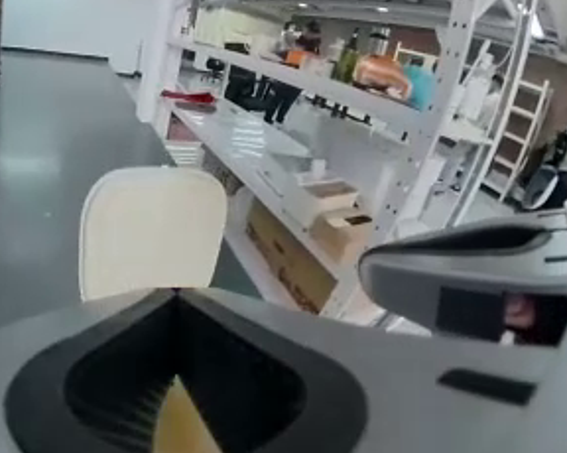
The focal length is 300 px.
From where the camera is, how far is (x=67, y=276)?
2.586ft

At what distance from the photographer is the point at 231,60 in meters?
1.121

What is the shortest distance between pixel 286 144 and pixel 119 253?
4.563 ft

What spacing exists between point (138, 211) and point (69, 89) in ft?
9.439

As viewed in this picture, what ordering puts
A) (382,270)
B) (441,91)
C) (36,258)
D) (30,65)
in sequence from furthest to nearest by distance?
1. (30,65)
2. (36,258)
3. (441,91)
4. (382,270)

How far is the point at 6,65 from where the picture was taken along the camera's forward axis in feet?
7.162

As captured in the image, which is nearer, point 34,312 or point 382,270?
point 382,270

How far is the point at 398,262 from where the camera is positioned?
0.479 ft

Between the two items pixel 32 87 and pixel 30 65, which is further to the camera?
pixel 30 65

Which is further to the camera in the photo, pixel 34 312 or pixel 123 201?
pixel 34 312

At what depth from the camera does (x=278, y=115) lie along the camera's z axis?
3.361 meters

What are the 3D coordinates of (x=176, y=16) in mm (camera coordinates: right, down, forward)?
(-655, -1426, 1604)

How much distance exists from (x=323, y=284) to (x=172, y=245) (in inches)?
31.80

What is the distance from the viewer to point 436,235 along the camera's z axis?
15.5 cm

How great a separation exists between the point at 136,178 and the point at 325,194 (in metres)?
0.656

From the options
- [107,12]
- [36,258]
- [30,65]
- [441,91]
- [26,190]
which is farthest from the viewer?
[107,12]

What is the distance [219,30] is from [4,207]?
1.244 m

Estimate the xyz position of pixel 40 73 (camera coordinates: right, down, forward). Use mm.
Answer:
(-2709, -1661, 2297)

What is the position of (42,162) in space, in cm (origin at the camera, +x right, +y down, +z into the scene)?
(-119.1, -26.7, 114.2)

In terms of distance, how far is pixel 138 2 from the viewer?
3507 mm

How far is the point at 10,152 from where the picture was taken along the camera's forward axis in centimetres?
108.1

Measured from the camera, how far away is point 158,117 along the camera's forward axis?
1.996 metres

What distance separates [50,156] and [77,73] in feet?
8.006
